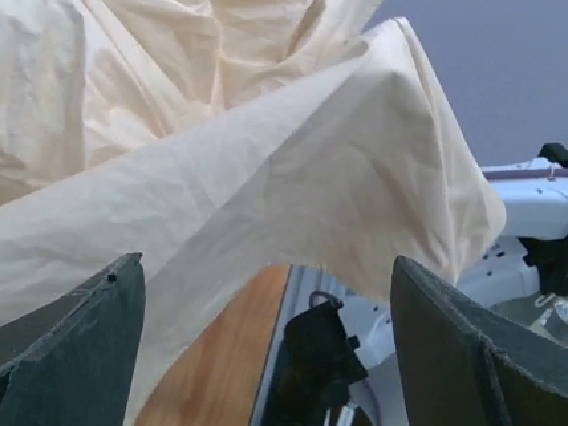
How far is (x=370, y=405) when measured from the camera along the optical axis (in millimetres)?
724

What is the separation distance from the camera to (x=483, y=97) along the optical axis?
0.74m

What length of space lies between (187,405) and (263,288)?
0.22 metres

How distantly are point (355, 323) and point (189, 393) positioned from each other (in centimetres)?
20.4

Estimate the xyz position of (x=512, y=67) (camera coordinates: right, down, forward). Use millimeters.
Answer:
(282, -181, 708)

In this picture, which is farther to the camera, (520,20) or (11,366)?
(520,20)

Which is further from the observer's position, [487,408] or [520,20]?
[520,20]

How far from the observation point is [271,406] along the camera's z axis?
0.66 meters

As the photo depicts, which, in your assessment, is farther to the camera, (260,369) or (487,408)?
(260,369)

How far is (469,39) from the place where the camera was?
2.289 feet

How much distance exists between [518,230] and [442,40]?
310 millimetres

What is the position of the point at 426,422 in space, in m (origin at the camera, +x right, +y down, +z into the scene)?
(0.028, 0.042, 0.115)

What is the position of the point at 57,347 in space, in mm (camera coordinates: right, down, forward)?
(-35, 21, 88)

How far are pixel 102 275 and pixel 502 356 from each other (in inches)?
3.24

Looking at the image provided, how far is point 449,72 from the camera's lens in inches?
28.52

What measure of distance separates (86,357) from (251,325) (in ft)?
2.17

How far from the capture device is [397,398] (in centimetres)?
74.7

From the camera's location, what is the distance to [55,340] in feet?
0.29

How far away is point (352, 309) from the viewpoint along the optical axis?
598mm

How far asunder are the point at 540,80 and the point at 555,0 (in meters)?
0.10

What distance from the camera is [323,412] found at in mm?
648
